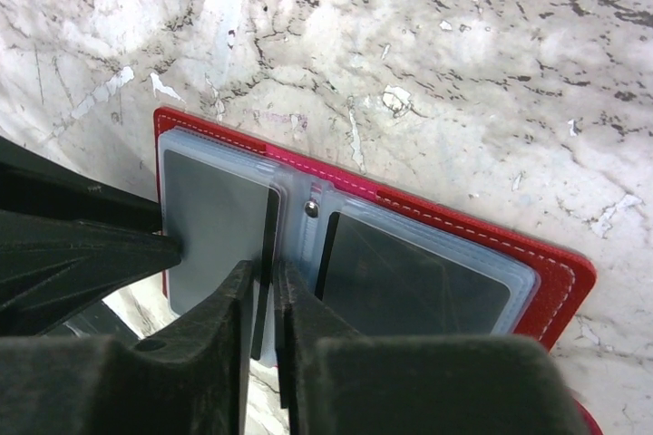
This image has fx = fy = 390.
how far sideways is the card holder seen at 535,278 from the tool tip
a: 2.8 inches to the right
b: 2.8 inches to the left
a
